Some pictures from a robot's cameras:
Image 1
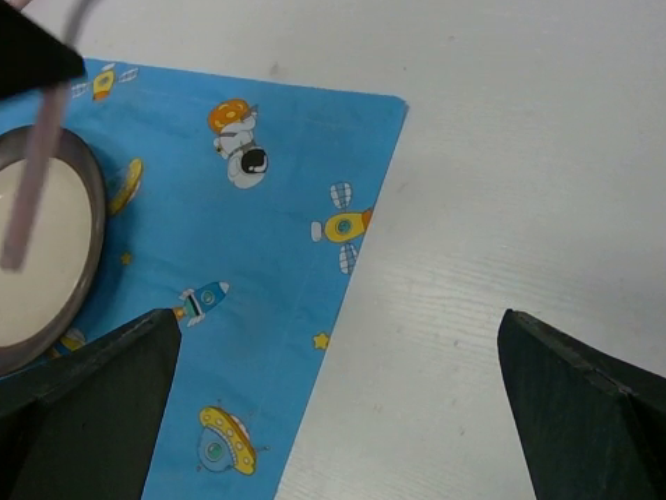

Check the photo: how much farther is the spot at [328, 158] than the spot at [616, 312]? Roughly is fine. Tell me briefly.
Around 0.09 meters, I think.
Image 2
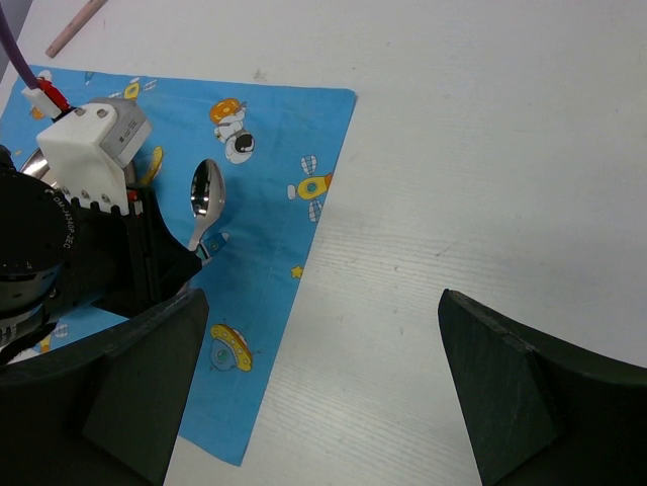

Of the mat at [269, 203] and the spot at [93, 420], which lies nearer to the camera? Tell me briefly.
Closer: the spot at [93, 420]
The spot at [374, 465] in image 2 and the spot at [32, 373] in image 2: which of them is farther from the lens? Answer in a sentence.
The spot at [374, 465] in image 2 is further.
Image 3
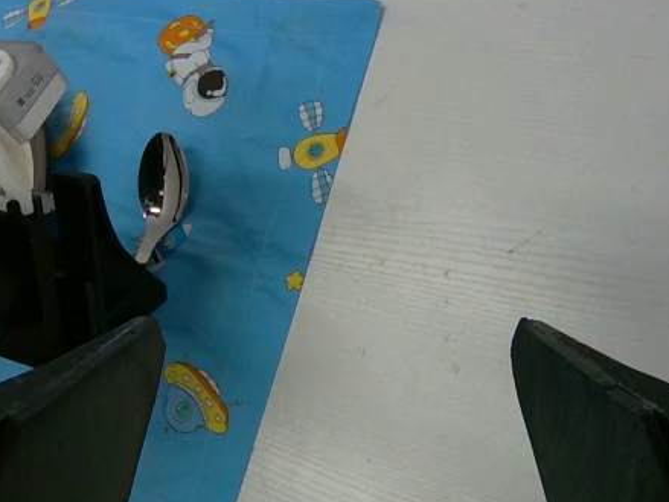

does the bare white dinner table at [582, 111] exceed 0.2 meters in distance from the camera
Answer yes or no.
Yes
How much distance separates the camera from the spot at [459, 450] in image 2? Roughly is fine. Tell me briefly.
Estimated at 0.29 meters.
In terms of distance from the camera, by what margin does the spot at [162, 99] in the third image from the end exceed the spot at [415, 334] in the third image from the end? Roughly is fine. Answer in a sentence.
That's about 0.13 meters.
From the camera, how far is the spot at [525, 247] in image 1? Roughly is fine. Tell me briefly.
Roughly 0.34 meters from the viewpoint.
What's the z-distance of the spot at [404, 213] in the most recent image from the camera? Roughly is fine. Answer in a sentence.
Its depth is about 0.34 meters.
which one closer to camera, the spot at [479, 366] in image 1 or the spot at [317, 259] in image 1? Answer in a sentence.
The spot at [479, 366] in image 1 is in front.
